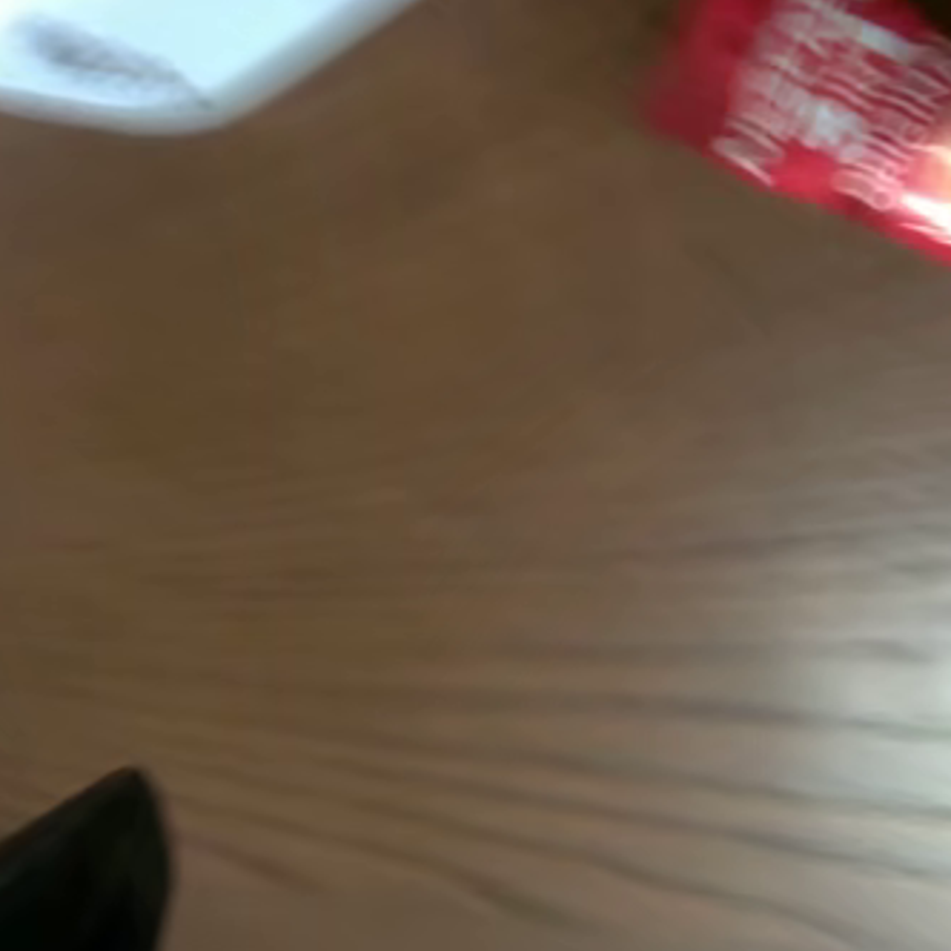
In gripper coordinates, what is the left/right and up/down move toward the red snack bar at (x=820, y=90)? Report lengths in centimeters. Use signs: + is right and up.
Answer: 3, 7
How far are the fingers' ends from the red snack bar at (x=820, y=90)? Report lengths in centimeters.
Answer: 10
